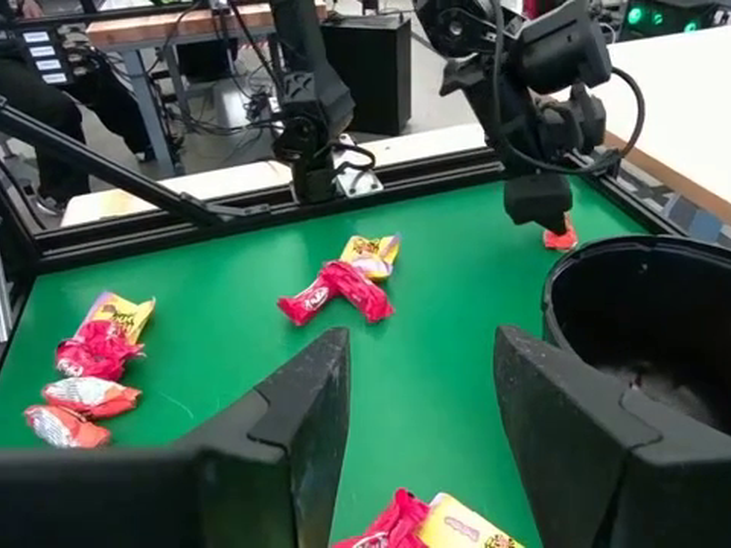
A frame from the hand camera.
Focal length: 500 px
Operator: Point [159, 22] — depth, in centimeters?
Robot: 165.6
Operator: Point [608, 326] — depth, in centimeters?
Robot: 39.7
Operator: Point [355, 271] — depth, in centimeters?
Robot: 51.9
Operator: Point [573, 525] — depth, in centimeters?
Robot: 7.2
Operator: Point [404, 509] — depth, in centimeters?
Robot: 32.9
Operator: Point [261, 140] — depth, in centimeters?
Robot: 259.0
